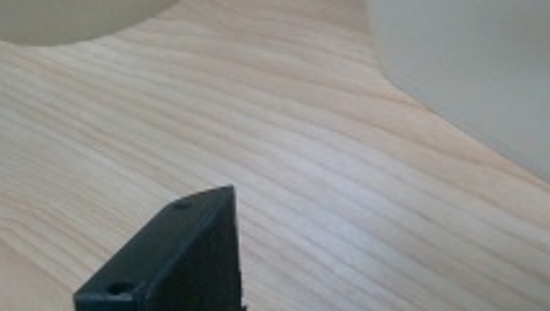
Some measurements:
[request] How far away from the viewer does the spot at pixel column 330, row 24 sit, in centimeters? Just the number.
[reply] 25.0
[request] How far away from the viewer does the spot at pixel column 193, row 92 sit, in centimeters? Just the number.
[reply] 24.1
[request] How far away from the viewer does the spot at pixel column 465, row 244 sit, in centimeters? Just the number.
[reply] 16.1
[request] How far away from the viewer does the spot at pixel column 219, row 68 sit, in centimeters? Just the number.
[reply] 24.8
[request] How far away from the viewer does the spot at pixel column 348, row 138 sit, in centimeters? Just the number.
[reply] 20.2
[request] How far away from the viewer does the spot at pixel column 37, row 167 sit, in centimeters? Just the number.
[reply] 23.3
